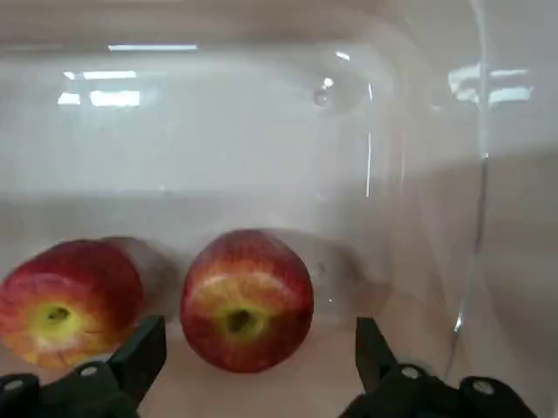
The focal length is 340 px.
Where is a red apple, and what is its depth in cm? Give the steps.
Location: (247, 306)
Opposite edges: (181, 301), (312, 301)
Apparent size = 312 - 181 = 131 px
True size ≈ 6.8 cm
Depth = focal length * true size / apparent size = 340 * 6.8 / 131 = 17.6 cm
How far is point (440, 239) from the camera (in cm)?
23.4
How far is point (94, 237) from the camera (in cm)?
22.8
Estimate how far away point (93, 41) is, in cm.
20.2
